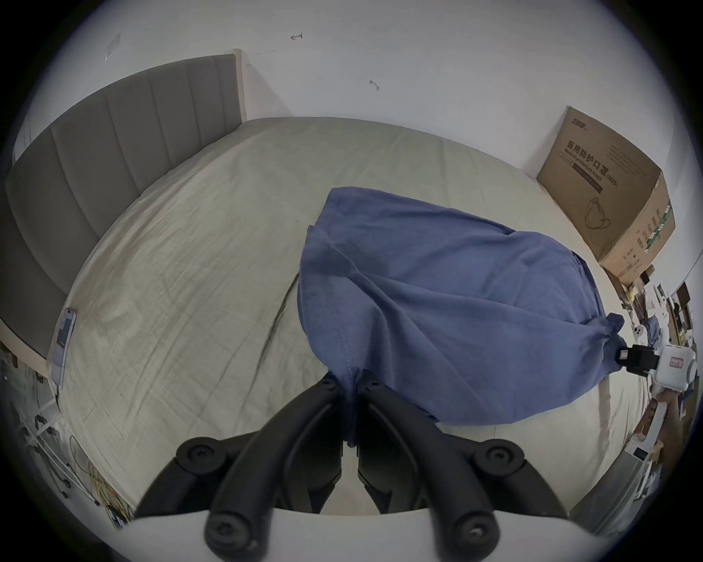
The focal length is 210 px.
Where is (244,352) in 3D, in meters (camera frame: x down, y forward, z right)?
(0.065, 0.169, -0.098)

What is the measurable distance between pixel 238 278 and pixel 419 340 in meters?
0.201

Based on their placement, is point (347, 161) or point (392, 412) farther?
point (347, 161)

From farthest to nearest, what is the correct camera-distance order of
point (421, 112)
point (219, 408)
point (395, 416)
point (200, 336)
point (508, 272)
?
1. point (421, 112)
2. point (508, 272)
3. point (200, 336)
4. point (219, 408)
5. point (395, 416)

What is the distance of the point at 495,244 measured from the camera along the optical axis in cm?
27.8

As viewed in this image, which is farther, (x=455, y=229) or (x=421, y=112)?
(x=421, y=112)

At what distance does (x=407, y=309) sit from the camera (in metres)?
0.203

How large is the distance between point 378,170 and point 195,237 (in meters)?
0.356

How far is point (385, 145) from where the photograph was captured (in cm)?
49.6

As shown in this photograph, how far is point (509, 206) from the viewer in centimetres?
39.6

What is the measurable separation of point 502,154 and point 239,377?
121.4 cm

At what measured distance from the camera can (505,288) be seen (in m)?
0.233

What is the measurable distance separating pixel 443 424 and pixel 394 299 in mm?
131

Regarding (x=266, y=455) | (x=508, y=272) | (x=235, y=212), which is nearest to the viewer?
(x=266, y=455)

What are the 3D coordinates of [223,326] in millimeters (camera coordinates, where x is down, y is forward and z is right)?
(45, 179, -128)

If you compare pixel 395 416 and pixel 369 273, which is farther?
pixel 369 273

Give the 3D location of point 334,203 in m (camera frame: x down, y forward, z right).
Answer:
(-0.115, 0.291, -0.025)

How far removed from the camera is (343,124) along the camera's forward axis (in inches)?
24.32

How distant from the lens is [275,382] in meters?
0.158

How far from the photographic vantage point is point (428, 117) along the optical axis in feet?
2.190

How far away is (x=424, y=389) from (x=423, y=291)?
3.95 inches

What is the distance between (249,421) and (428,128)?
1.058m

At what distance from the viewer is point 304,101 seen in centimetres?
66.2
